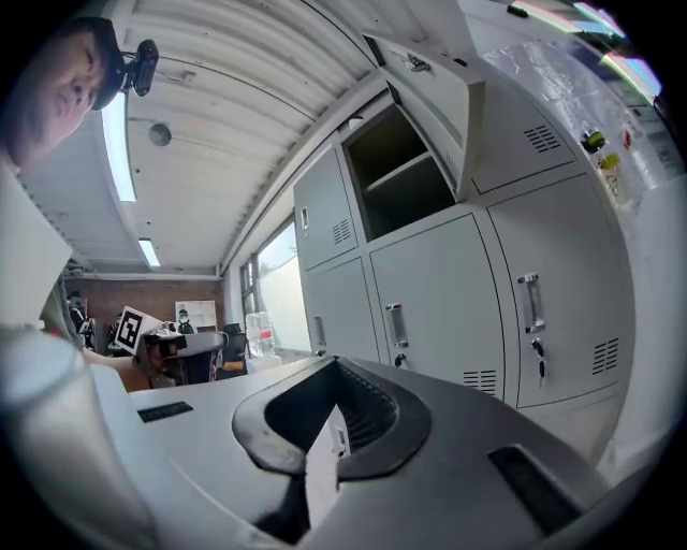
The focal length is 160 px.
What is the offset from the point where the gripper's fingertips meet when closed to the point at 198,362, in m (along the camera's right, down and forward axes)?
(-0.193, 0.067, 0.062)

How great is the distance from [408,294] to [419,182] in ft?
1.284

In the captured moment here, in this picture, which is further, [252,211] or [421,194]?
[252,211]

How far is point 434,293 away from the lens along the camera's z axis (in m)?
0.315

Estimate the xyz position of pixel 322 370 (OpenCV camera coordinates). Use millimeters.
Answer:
(-11, 58, 93)

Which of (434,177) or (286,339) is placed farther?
(286,339)

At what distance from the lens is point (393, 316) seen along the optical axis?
379 millimetres

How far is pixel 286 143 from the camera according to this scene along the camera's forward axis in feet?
4.381

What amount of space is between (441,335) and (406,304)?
0.340 ft

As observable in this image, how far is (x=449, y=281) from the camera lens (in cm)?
29.5

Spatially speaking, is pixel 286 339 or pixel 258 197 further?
pixel 286 339

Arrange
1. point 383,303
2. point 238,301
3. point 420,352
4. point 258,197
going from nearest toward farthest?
point 420,352
point 383,303
point 258,197
point 238,301

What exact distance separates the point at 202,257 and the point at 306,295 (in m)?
4.184

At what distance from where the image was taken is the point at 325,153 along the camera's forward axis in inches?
22.43

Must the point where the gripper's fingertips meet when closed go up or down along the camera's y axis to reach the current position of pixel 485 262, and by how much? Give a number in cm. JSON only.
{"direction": "up", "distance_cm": 8.1}

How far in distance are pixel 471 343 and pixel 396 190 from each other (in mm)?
501

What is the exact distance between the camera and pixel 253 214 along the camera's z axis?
81.12 inches

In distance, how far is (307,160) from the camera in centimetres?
139.1

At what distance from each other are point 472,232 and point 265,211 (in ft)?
7.600

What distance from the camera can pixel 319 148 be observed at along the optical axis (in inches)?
50.28

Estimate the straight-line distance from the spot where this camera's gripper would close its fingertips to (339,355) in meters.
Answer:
0.437

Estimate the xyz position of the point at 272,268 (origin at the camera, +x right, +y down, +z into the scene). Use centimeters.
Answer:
(-113.5, -15.4, 257.2)

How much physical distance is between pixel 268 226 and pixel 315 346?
7.293 ft

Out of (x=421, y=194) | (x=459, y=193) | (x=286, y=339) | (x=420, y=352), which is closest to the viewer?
(x=459, y=193)

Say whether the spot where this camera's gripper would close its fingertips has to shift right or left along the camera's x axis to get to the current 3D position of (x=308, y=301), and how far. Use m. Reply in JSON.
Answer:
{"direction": "left", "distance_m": 0.116}

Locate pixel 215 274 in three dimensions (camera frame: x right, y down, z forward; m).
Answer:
(-3.510, -0.080, 3.895)

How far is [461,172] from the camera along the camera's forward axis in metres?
0.198
